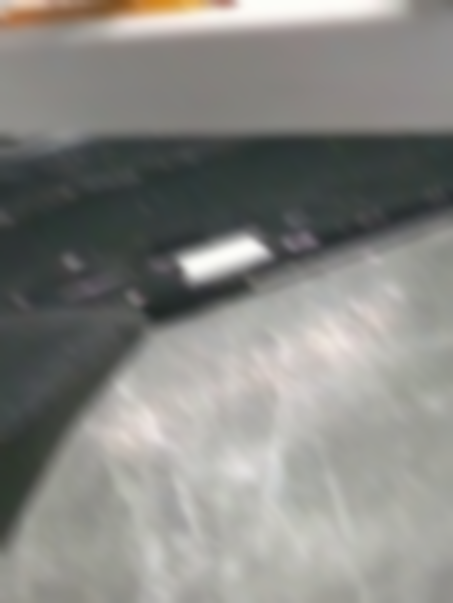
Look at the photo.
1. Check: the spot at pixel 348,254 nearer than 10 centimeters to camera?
no
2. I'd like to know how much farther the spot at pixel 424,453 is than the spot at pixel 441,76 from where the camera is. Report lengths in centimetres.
roughly 17.1 centimeters
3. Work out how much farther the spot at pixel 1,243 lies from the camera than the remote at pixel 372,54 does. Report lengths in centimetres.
roughly 18.0 centimeters
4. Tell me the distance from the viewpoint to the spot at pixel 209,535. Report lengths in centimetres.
roughly 26.5 centimeters
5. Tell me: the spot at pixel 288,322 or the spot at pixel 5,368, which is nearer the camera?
the spot at pixel 5,368
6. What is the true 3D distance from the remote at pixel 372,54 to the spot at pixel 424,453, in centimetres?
roughly 18.9 centimeters
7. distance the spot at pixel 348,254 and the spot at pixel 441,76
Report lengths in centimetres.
roughly 19.9 centimeters
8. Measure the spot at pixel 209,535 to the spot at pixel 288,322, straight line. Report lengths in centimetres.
roughly 6.9 centimeters
